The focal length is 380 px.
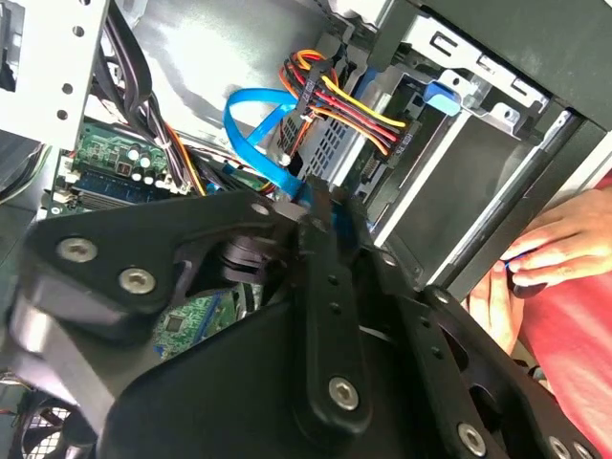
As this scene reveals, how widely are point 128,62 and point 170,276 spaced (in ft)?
0.43

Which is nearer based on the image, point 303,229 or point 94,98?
point 303,229

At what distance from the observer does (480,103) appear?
180mm

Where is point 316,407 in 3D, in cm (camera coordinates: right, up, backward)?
(0.2, -2.9, -6.0)

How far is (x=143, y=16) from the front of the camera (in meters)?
0.26

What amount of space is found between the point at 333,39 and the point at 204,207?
222 mm

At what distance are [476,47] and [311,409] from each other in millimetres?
152

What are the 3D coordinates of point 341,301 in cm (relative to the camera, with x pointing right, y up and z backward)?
(0.9, -1.7, -8.7)

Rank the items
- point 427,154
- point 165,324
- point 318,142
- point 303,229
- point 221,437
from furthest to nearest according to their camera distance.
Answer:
point 165,324, point 318,142, point 427,154, point 303,229, point 221,437

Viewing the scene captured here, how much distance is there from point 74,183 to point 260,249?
0.23 metres

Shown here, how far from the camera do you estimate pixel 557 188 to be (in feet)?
0.65

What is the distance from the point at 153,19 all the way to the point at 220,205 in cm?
22.7

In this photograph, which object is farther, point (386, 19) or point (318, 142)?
point (318, 142)

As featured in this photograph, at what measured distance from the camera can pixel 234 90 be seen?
0.997ft

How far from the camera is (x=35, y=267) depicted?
64 mm

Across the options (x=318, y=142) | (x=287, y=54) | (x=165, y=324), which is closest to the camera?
(x=318, y=142)

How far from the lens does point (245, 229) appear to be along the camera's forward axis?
0.10 metres

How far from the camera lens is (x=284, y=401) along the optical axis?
2.62 inches

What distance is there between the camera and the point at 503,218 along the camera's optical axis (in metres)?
0.20

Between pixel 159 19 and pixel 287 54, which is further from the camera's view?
pixel 287 54

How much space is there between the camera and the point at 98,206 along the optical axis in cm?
29.5

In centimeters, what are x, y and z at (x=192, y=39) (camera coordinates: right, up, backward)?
(-8.2, 13.8, -27.7)

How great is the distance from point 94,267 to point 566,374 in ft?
2.38
